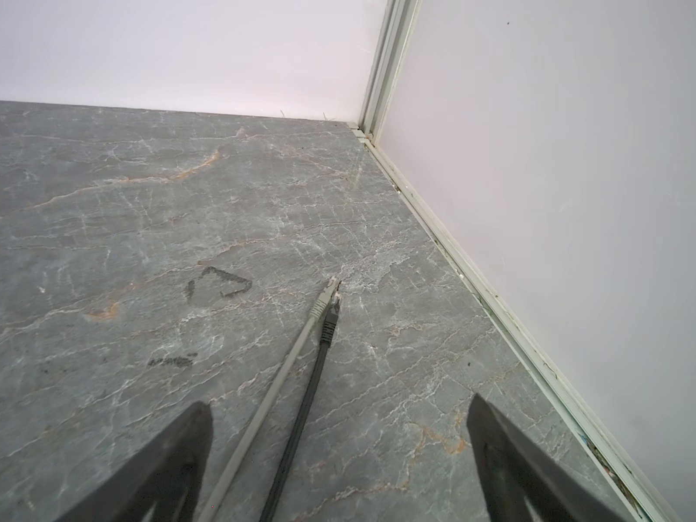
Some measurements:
Q1. In this picture, how far from the camera is the surface at column 317, row 363 in m? Reply in plain English.
A1. Close to 0.208 metres.

Q2. Length of the straight line joining the surface at column 489, row 48 and the loose grey plug @ column 323, row 300 in m? Reply in plain English.
A2. Close to 0.328 metres.

Q3. Tell me the distance from the viewpoint to the loose grey plug @ column 323, row 300. Report lengths in m. Reply in plain English.
A3. The loose grey plug @ column 323, row 300 sits about 0.236 metres away.

Q4. Depth to the surface at column 457, row 226, please. Report lengths in m. Reply in plain English.
A4. 0.400 metres.

Q5. distance camera the surface at column 670, row 230
Report lengths in m. Reply in plain English.
A5. It's about 0.228 metres away.

Q6. How far from the surface at column 457, row 226 is the surface at column 627, row 439 in m? Reply in plain English.
A6. approx 0.251 metres

Q7. Are the camera and the surface at column 250, row 397 separated by more than 0.31 metres?
A7. nope

